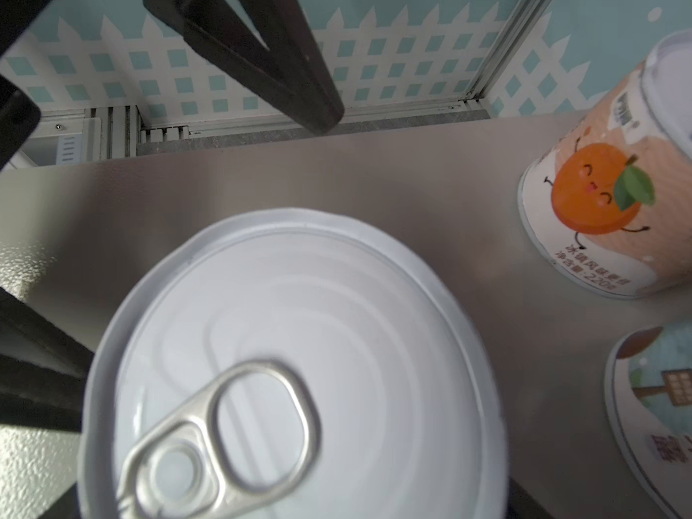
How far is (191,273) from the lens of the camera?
2.60 inches

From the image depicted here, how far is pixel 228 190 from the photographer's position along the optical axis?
0.468 ft

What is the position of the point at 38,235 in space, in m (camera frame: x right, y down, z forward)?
(-0.124, -0.009, 0.115)

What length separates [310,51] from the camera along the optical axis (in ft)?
0.300

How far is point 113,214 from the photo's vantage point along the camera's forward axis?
0.413ft

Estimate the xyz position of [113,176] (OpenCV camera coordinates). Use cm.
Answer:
(-10.3, -3.5, 13.2)

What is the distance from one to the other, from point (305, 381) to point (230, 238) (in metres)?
0.033

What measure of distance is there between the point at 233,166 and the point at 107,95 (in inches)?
23.04

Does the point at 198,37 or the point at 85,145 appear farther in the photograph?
the point at 85,145

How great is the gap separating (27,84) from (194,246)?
690 millimetres

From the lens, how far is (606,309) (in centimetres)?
16.3

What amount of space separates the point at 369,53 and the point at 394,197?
591mm

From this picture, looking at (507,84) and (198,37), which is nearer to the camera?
(198,37)

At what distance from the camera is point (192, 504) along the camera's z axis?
0.051 metres

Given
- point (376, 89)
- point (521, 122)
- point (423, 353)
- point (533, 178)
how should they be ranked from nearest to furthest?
point (423, 353) → point (533, 178) → point (521, 122) → point (376, 89)

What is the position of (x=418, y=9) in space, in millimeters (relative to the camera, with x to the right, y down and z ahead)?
(121, -407, 601)

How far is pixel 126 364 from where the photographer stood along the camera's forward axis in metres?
0.057

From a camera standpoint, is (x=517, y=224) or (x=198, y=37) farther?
(x=517, y=224)

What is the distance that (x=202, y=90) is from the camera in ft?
1.915

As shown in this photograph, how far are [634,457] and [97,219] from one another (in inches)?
8.63

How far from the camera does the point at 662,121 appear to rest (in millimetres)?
119

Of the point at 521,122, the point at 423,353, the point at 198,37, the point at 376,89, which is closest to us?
the point at 423,353
